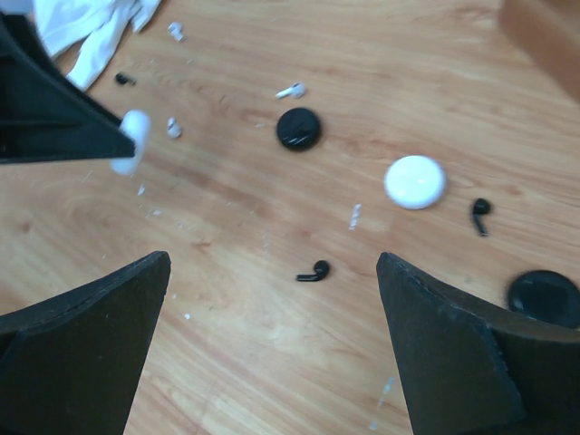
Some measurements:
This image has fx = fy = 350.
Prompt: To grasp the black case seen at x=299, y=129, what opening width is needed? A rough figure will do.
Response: 5 centimeters

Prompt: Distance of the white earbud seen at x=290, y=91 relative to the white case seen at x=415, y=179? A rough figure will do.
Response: 18 centimeters

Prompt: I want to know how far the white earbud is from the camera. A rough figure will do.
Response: 40 centimeters

